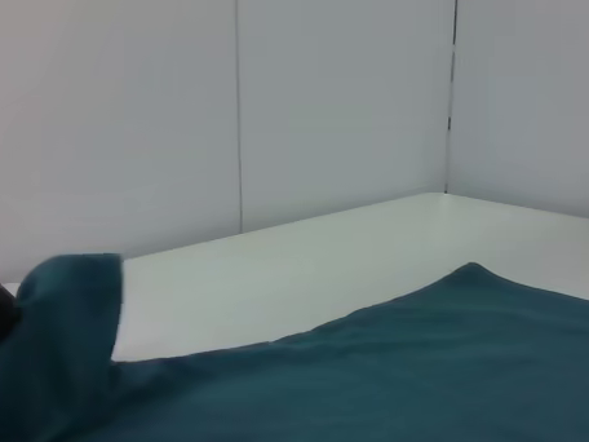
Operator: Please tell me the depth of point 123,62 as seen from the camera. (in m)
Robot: ~0.851 metres.
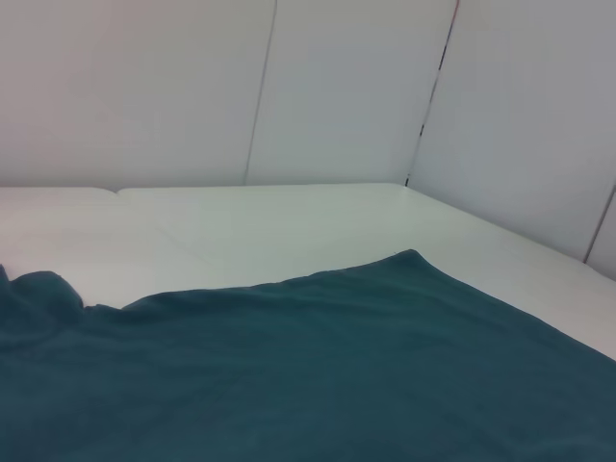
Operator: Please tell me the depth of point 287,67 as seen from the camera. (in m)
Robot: ~0.912 metres.
